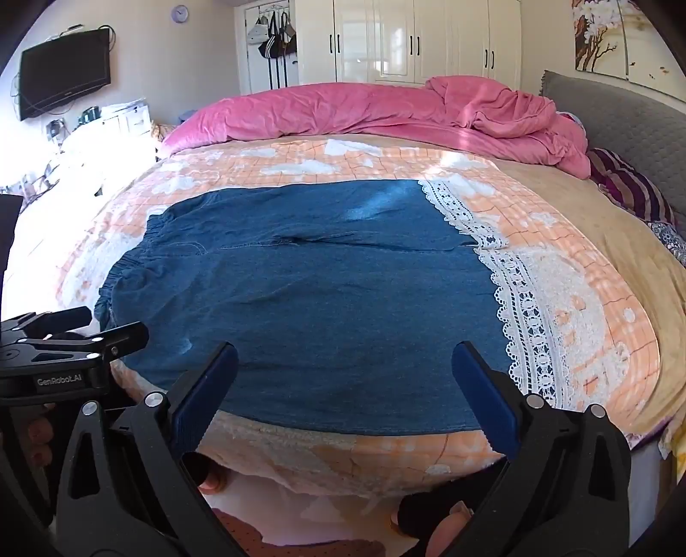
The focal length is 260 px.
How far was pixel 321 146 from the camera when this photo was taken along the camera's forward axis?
2.053 feet

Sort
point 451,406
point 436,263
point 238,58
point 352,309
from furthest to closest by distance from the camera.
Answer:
point 238,58
point 436,263
point 352,309
point 451,406

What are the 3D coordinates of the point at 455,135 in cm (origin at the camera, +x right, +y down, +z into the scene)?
(36.6, -44.6, 71.4)

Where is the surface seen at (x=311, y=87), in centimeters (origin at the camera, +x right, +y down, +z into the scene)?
(-12.0, -70.9, 81.9)

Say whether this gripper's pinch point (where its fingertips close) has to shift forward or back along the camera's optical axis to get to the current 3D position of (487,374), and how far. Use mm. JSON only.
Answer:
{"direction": "back", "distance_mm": 52}

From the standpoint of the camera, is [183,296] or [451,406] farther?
[183,296]

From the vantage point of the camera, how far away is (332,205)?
36.8 centimetres

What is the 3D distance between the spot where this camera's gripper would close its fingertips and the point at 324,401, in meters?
0.07

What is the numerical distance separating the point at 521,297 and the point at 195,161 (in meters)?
0.85

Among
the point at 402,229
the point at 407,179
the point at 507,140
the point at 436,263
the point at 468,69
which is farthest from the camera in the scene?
the point at 468,69

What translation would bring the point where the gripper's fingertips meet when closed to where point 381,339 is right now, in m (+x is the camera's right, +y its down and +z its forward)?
(0.029, 0.015, 0.071)

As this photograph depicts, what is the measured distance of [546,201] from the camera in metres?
0.44

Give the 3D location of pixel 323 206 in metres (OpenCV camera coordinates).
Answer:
(-0.028, -0.095, 0.366)

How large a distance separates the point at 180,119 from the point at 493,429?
2.79 meters

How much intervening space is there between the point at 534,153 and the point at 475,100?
284 mm

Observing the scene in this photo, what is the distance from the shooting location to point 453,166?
55.2 centimetres

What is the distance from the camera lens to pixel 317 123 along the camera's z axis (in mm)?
829

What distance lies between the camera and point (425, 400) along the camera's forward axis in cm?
16.8

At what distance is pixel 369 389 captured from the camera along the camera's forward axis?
17.6 cm

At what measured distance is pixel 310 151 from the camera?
0.63 m

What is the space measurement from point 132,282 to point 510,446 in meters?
0.35

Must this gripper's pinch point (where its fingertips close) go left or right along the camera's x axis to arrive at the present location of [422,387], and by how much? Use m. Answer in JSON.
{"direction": "right", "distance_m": 0.057}

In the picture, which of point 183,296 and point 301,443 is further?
point 183,296

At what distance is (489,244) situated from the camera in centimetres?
28.3

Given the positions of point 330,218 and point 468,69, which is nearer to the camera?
point 330,218

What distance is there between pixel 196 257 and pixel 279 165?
36.7cm

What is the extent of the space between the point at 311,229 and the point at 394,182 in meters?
0.21
